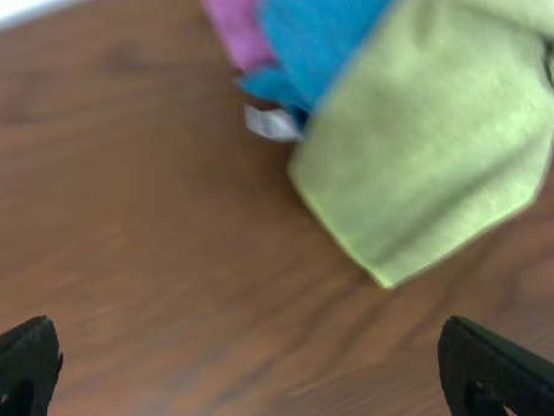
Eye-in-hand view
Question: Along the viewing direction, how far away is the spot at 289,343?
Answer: Approx. 0.242 m.

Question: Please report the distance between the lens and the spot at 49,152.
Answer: Approx. 0.282 m.

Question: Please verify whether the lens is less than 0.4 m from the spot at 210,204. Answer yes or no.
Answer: Yes.

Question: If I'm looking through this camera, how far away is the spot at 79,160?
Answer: Approx. 0.280 m.

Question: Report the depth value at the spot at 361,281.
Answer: Approx. 0.253 m.

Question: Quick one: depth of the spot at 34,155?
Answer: Approx. 0.281 m.

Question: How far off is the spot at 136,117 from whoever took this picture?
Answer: Approx. 0.290 m.

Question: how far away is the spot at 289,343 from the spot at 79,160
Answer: Approx. 0.198 m.

